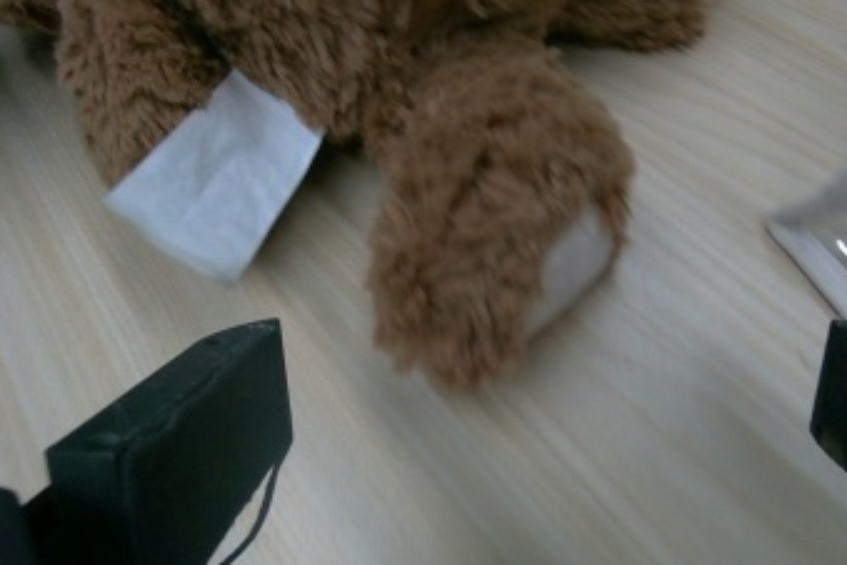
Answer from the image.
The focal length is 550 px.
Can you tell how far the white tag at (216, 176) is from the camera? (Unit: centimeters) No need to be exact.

16 centimeters

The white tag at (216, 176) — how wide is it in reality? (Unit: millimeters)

39 millimeters

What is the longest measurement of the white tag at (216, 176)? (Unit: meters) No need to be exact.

0.06 meters

